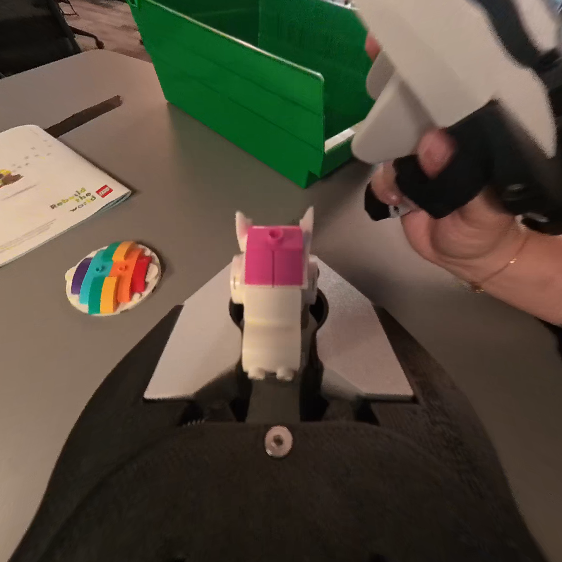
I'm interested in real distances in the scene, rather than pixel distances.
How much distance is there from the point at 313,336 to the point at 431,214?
3.42 inches

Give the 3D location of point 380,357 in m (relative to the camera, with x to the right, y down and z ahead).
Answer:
(0.031, 0.024, 0.073)

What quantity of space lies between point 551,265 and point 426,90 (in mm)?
160

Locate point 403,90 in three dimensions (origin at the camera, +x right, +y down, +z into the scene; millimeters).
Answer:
(45, -70, 87)

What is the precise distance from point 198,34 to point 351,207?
213 millimetres

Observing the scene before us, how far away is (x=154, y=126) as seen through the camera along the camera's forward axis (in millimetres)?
301

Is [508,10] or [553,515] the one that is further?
[553,515]

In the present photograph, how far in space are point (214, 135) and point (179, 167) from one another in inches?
3.14

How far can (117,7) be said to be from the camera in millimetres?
3249

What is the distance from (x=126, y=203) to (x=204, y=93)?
0.513 feet

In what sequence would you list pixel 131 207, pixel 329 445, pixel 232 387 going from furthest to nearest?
1. pixel 131 207
2. pixel 232 387
3. pixel 329 445

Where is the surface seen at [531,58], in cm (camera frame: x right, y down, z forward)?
(10.1, -8.9, 9.5)

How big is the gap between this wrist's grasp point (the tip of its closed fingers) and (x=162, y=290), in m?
0.098

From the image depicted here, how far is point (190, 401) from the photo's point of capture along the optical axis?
0.062 m

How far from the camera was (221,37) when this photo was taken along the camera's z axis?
0.660 feet

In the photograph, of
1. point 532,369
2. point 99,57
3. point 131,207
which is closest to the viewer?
point 532,369

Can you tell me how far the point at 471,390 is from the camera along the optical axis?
16.1 centimetres

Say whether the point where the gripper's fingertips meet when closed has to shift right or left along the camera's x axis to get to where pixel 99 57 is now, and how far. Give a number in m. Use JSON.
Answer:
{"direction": "left", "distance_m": 0.307}

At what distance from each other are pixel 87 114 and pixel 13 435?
358mm

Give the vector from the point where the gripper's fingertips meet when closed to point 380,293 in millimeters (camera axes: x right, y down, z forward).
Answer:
(83, 25, 45)

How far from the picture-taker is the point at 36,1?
1.191 meters

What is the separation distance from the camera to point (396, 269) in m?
0.212

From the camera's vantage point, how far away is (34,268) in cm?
18.1

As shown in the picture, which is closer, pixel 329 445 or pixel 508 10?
pixel 329 445

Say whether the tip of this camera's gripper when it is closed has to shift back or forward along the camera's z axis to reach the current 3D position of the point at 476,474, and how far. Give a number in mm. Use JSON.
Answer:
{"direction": "back", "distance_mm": 103}

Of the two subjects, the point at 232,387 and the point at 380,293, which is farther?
the point at 380,293

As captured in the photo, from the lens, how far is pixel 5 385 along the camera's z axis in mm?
139
